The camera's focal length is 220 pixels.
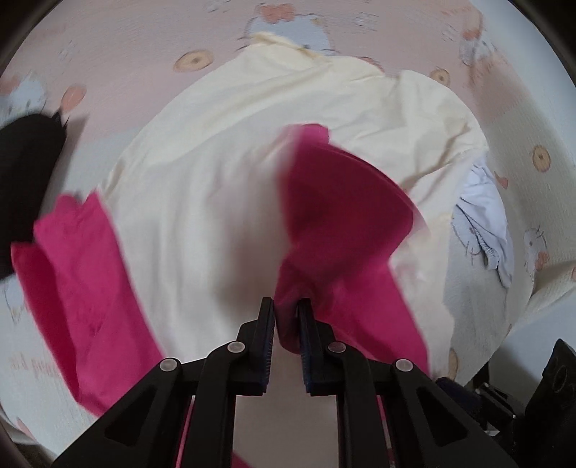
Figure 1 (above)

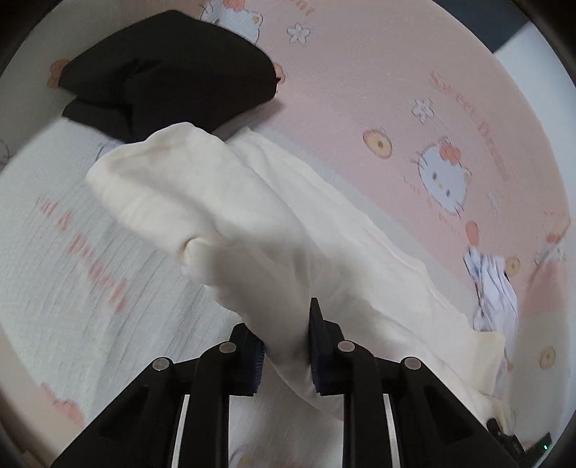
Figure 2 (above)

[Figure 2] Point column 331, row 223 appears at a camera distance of 23 centimetres.
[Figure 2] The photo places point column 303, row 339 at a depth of 9 centimetres.
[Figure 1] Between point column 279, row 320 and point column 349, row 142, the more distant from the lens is point column 349, row 142.
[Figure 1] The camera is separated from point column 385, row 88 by 23 centimetres.
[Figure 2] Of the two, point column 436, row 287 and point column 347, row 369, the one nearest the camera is point column 347, row 369.
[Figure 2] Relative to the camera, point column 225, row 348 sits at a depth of 7 centimetres.
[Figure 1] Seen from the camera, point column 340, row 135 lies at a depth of 21 centimetres.
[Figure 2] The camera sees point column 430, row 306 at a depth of 25 centimetres.
